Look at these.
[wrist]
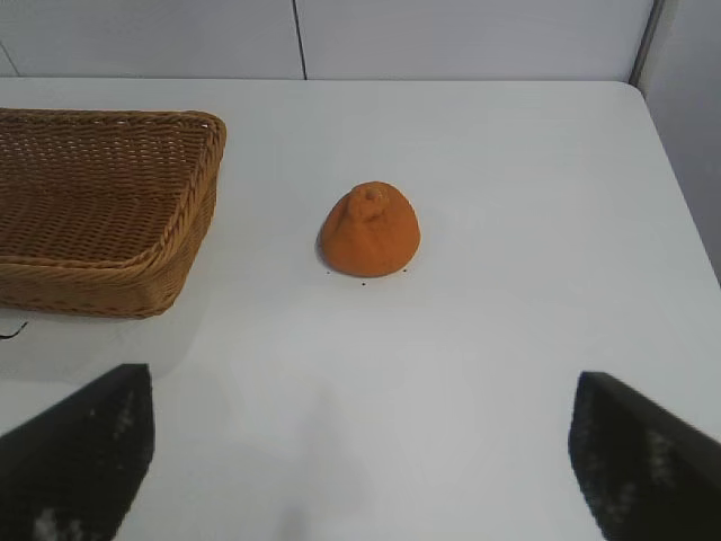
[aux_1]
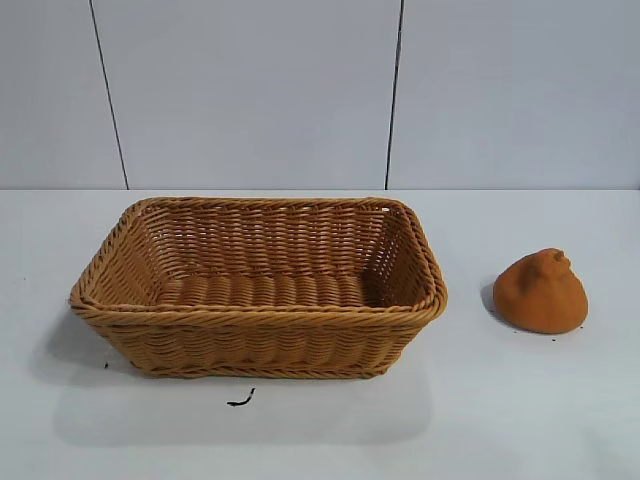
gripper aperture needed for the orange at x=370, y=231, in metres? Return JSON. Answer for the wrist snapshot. {"value_m": 0.084}
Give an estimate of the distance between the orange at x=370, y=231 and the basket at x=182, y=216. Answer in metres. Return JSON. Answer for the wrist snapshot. {"value_m": 0.139}
